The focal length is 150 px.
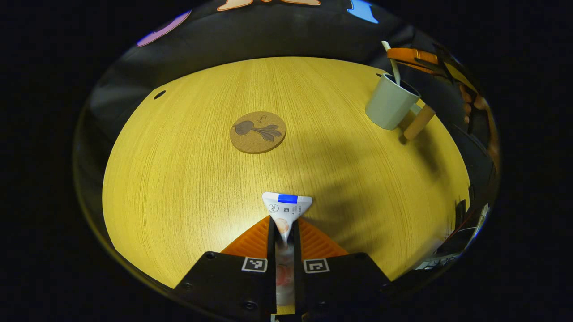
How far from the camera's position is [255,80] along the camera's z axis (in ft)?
0.949

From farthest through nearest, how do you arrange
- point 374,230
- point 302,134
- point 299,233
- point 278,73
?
point 278,73 > point 302,134 > point 374,230 > point 299,233

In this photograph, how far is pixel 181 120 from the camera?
22.6 cm

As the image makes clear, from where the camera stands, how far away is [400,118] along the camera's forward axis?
0.190 metres

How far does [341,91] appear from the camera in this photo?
0.893ft

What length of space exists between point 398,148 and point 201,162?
33.4cm

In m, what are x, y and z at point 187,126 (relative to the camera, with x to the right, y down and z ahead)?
(-0.191, -0.080, 0.217)

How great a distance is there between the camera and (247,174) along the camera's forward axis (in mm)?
178

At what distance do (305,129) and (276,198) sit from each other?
132mm

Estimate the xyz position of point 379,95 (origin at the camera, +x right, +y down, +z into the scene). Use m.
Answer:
(0.160, -0.135, 0.183)

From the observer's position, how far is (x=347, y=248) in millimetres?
135

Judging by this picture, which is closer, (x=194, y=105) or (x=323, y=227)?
(x=323, y=227)

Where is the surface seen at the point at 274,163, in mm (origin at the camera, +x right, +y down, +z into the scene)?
(-18, -1, 186)

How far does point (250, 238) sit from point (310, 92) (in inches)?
11.55

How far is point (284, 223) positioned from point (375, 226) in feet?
0.420

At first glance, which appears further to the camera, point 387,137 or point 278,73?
point 278,73

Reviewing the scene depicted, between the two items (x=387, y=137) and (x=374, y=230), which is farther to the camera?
(x=387, y=137)

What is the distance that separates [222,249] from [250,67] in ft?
1.641

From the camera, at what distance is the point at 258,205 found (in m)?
0.160

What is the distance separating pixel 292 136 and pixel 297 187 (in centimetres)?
8.6

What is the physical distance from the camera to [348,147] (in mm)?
199

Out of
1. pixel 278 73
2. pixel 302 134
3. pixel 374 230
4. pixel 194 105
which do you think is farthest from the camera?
pixel 278 73

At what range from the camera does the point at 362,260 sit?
56mm
